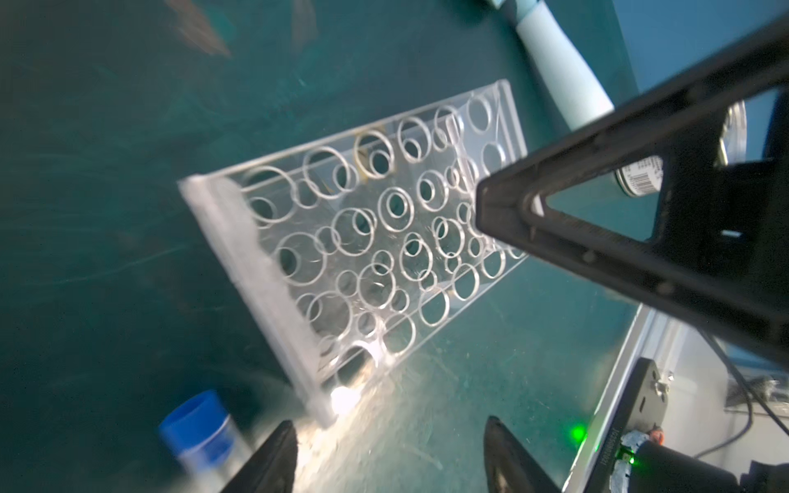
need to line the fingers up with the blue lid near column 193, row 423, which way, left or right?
left

